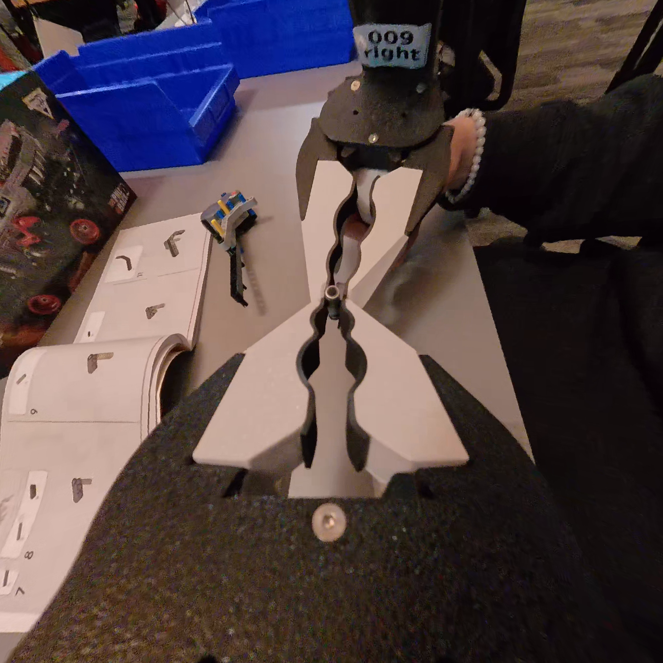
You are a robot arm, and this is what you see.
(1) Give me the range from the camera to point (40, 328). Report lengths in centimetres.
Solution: 28.4 centimetres.
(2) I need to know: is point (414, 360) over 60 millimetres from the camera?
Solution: Yep.
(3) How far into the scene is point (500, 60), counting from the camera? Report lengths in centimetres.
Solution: 85.2 centimetres.
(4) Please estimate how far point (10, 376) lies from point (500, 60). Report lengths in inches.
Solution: 52.0 inches.
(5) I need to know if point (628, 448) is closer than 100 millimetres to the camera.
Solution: Nope.
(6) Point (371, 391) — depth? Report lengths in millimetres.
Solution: 82 millimetres.
